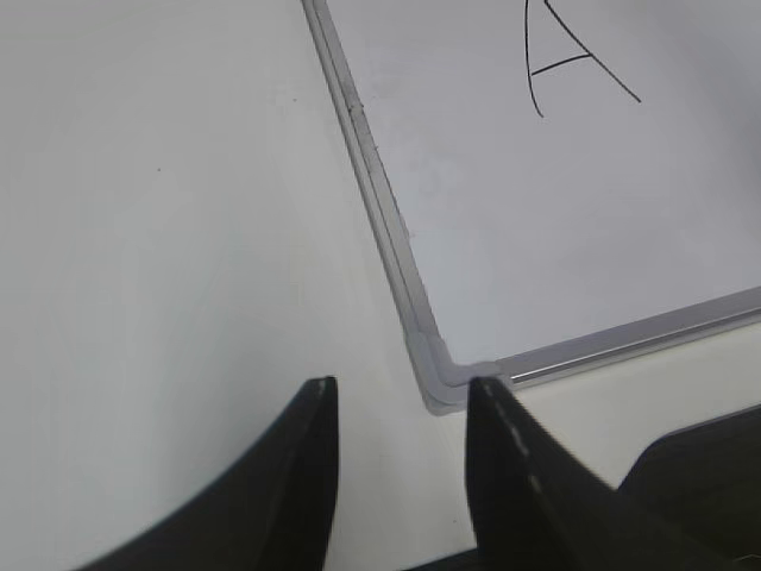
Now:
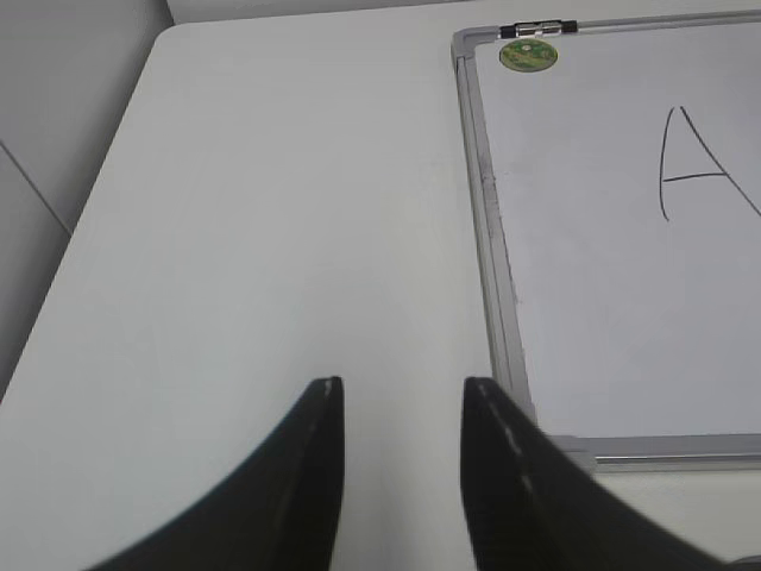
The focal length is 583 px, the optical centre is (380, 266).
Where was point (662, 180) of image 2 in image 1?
[531, 73]
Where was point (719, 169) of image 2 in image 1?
[584, 50]
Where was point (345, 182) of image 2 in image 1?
[202, 141]
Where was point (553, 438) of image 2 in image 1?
[473, 370]
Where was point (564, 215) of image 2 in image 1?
[440, 133]
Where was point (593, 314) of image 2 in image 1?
[486, 232]
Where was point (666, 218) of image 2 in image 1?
[540, 115]
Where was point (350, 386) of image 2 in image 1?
[254, 367]
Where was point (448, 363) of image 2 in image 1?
[352, 317]
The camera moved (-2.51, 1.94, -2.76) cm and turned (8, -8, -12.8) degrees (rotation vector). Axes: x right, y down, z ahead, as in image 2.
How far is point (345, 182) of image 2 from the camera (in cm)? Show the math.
In image 1: (202, 141)
Lens distortion: small
Without the rotation = (202, 141) rotated by (-8, 8, 12.8) degrees = (312, 201)
Disparity in x = 312 − 345 = -33 px
Pixels from centre = 312 − 380 = -68 px
Depth = (focal length × move right − pixels from centre × move ahead) / disparity = (583 × (-2.51) − (-68) × (-2.76)) / (-33) = (-1463.33 − 187.68) / (-33) = -1651.01 / (-33) = 50.0 cm
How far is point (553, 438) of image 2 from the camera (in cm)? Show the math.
In image 1: (473, 370)
Lens distortion: small
Without the rotation = (473, 370) rotated by (-8, 8, 12.8) degrees = (527, 490)
Disparity in y = 490 − 438 = 52 px
Pixels from centre = 490 − 266 = 224 px
Depth = (focal length × move down − pixels from centre × move ahead) / disparity = (583 × 1.94 − 224 × (-2.76)) / 52 = (1131.02 − (-618.24)) / 52 = 1749.26 / 52 = 33.6 cm
